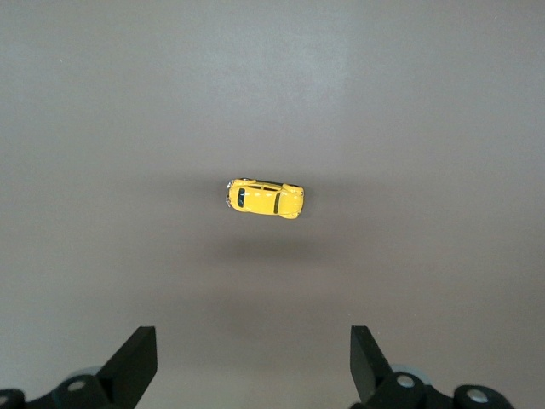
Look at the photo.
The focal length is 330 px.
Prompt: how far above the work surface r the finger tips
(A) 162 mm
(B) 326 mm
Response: B

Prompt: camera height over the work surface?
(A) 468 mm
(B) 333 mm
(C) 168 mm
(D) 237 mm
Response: A

